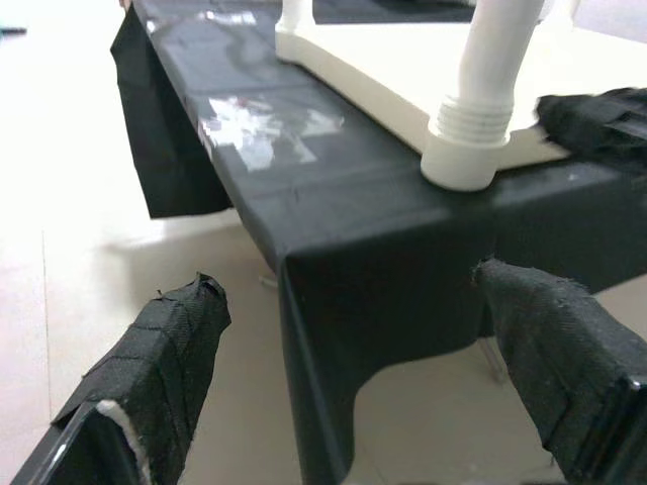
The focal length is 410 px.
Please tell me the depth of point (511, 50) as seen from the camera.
23.5 cm from the camera.
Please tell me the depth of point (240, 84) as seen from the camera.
42.6 cm from the camera.
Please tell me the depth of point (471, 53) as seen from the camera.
24.4 cm from the camera.
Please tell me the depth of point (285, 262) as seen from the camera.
21.8 cm from the camera.
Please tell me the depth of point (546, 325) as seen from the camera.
7.6 cm from the camera.
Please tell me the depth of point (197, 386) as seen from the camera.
8.6 cm from the camera.
